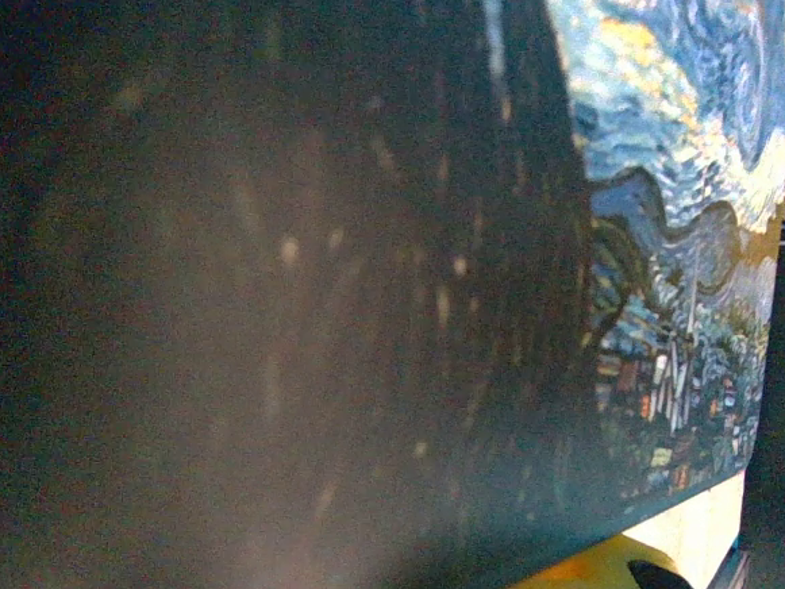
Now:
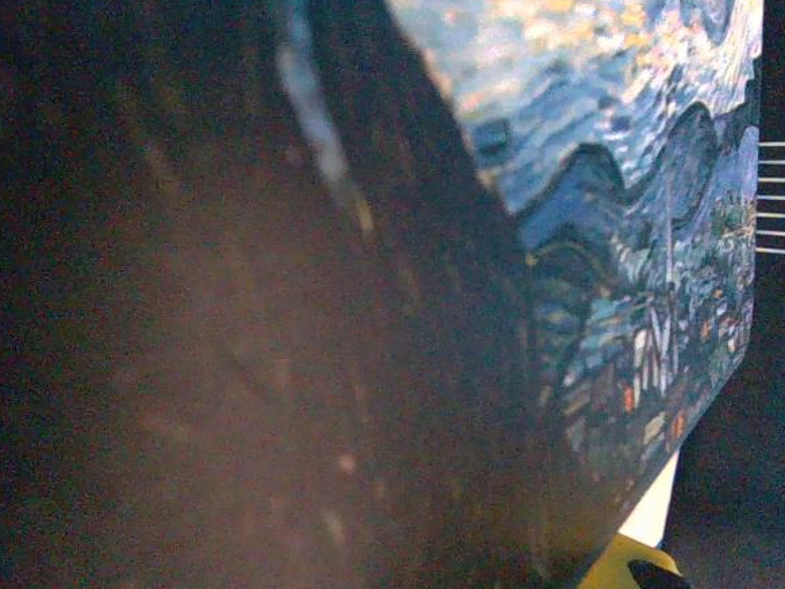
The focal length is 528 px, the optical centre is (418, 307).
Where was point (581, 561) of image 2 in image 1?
on the gripper
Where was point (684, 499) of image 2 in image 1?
[756, 493]
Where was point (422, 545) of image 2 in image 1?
on the gripper
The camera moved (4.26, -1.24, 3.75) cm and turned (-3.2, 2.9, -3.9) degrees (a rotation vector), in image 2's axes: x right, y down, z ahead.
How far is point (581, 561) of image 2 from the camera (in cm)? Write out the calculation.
In image 1: it moves with the camera, so can't triangulate
Depth by eye ≈ 6.1 cm
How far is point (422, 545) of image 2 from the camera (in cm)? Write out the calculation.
In image 1: it moves with the camera, so can't triangulate
Depth by eye ≈ 4.7 cm
